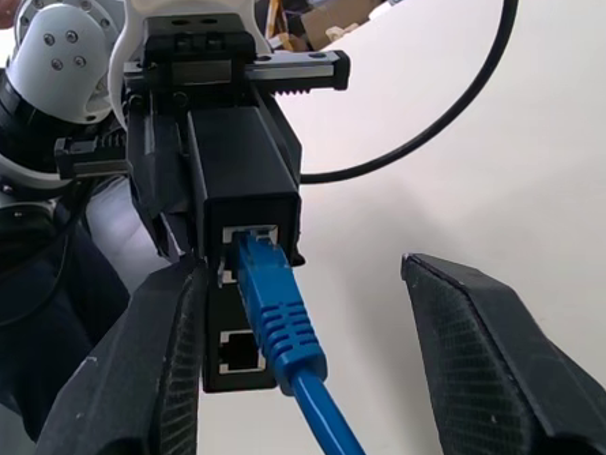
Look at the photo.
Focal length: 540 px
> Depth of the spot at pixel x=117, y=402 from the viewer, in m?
Somewhere near 0.060m.
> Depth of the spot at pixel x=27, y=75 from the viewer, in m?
Somewhere near 0.227m.
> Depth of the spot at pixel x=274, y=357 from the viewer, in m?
Somewhere near 0.082m.
